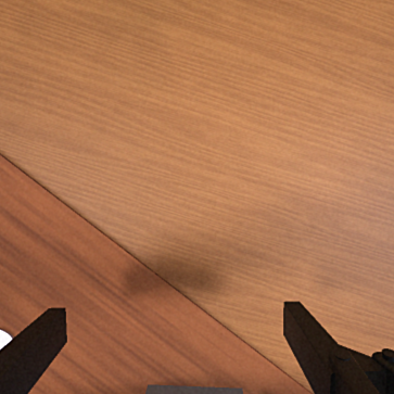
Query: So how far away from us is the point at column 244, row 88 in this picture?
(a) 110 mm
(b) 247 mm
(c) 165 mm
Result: c
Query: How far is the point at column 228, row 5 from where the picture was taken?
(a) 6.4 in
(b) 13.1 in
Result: a
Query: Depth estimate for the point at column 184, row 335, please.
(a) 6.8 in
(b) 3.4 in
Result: a
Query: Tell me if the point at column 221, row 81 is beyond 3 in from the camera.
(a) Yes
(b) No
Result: a
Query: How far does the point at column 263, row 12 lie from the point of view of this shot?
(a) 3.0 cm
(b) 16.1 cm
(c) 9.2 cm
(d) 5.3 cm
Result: b
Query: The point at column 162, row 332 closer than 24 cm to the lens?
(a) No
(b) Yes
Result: b
